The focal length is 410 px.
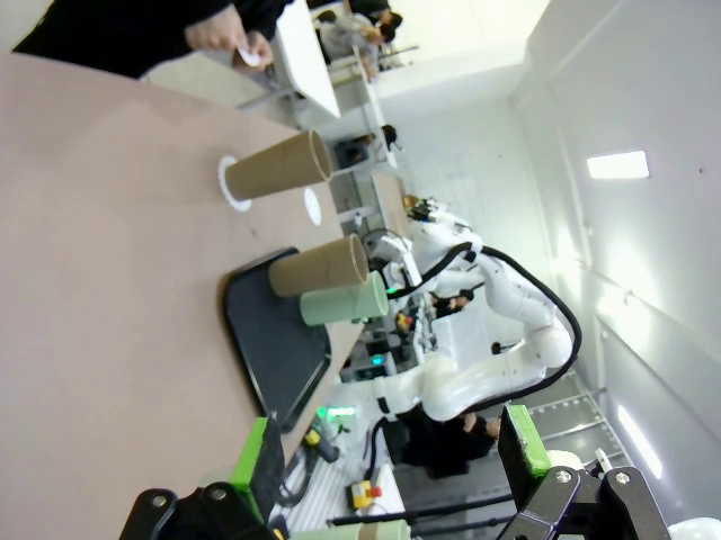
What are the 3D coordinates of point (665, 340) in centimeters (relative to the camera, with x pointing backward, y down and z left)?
(-242.2, 46.3, -224.4)

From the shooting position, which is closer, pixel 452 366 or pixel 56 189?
pixel 56 189

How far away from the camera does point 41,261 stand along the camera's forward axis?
0.28 m

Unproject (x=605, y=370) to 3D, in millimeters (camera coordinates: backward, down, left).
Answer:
(-3683, 968, -2546)

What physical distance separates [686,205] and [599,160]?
116.1 cm

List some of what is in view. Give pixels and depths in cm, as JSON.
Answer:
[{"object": "cups", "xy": [321, 266], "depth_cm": 67.0}]

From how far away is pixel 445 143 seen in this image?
16.721 ft

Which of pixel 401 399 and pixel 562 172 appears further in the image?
pixel 562 172

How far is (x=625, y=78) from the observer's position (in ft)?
6.87

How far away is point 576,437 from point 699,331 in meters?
2.14

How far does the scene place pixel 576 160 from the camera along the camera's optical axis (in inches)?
133.55

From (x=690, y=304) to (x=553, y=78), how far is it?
7.862 feet

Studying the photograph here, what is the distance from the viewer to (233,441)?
49.1 centimetres

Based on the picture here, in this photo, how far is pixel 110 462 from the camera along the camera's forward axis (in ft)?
0.98

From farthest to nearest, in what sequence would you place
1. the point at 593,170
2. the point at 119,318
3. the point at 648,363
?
the point at 593,170, the point at 648,363, the point at 119,318

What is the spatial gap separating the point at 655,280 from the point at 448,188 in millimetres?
3125

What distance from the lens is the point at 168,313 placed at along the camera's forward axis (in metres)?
0.44

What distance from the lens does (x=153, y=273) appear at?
0.43m
